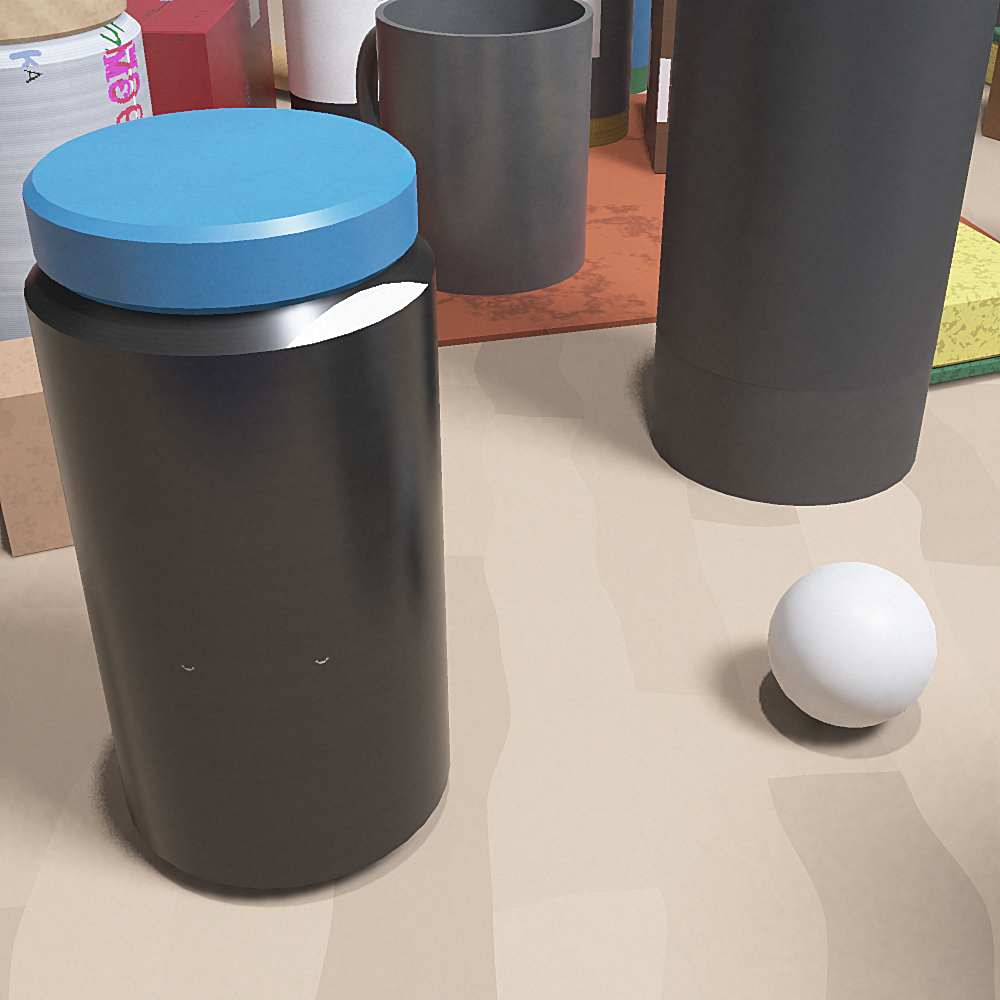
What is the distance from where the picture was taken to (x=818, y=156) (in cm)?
36.5

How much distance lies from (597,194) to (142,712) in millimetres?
443

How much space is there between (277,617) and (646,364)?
0.28m

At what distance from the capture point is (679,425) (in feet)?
1.42

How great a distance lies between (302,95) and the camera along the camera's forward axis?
0.65 metres

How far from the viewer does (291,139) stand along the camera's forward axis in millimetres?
251

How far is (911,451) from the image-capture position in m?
0.43

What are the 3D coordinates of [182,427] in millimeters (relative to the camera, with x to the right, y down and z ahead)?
(-53, -12, 228)

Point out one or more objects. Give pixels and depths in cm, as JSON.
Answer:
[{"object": "jar", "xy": [252, 478], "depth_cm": 23.4}]

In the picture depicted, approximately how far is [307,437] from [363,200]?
0.04 meters

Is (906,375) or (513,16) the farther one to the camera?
(513,16)

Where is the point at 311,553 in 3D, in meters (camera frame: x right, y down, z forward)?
(-0.034, 0.010, 0.245)

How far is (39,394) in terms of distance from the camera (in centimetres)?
37.8

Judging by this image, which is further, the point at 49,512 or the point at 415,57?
the point at 415,57

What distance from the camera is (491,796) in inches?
12.48

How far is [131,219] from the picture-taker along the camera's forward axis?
0.22 metres

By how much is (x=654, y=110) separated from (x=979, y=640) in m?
0.39
